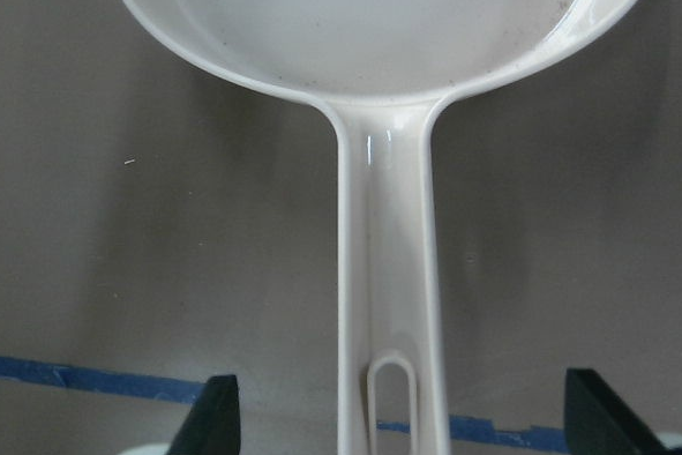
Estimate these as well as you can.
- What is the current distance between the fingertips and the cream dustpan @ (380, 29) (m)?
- ~0.150 m.
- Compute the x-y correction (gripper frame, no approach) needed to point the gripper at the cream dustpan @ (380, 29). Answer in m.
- Left 0.002 m, then up 0.120 m.
